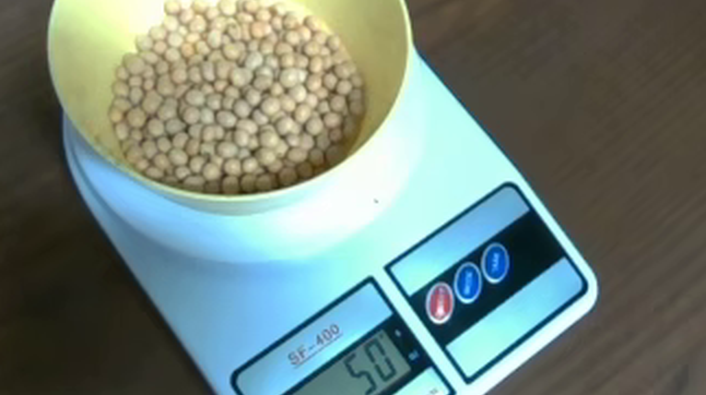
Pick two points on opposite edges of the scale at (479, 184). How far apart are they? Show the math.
True span ≈ 15.1 cm
Edges: (175, 333), (473, 120)
Apparent span = √((473 - 175)² + (333 - 120)²) = 366 px
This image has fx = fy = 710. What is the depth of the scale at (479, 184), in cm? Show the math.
Depth = focal length × true span / apparent span = 710 × 15.1 / 366 = 29.3 cm
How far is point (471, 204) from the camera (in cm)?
28.9
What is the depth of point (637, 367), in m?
0.29
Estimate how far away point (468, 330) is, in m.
0.28
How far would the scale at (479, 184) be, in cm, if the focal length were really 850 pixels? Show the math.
Depth = focal length × true span / apparent span = 850 × 15.1 / 366 = 35.1 cm
